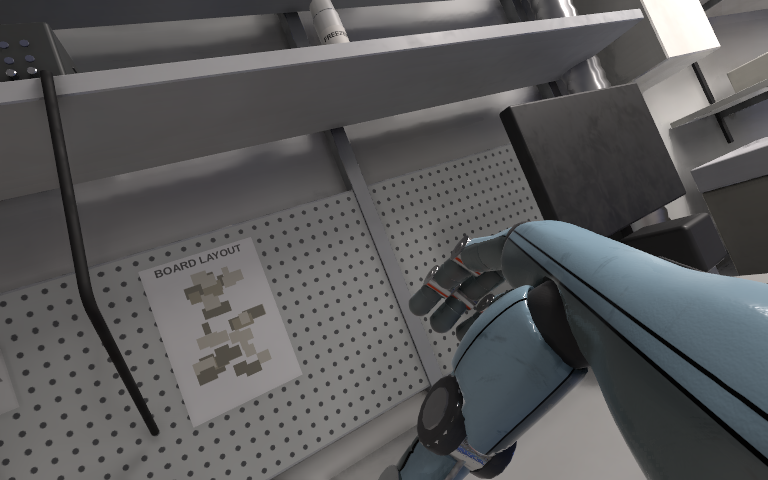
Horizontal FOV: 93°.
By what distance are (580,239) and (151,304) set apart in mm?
729

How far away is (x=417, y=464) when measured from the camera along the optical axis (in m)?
0.12

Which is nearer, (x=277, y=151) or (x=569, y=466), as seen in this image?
(x=569, y=466)

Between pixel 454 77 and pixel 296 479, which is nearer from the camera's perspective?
pixel 296 479

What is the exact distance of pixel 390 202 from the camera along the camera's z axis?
2.828 ft

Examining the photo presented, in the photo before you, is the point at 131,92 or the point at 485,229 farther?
the point at 485,229

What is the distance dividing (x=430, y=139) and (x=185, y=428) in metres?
0.83

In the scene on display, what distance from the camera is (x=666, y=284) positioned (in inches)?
2.72

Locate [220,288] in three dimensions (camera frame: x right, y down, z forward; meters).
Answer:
(-0.310, 0.092, 0.697)

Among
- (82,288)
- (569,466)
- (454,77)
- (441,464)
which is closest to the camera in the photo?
(441,464)

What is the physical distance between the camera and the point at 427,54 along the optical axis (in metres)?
0.68

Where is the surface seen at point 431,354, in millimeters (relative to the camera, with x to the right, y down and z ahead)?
(106, 254, 816)

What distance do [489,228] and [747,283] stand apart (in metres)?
0.91

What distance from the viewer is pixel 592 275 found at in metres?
0.09

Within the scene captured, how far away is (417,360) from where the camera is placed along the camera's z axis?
2.651 ft

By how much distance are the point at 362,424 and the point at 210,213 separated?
529mm

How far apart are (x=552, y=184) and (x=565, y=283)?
59.8 cm

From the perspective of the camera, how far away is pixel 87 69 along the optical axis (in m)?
0.73

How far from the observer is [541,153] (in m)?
0.64

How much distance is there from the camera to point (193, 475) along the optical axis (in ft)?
2.05

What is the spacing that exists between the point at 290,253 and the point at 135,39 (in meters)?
0.56

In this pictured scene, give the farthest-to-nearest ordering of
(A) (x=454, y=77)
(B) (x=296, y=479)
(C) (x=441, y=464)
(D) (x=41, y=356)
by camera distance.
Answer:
(A) (x=454, y=77) → (B) (x=296, y=479) → (D) (x=41, y=356) → (C) (x=441, y=464)

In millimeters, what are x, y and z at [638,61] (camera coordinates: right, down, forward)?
(749, -525, 1081)
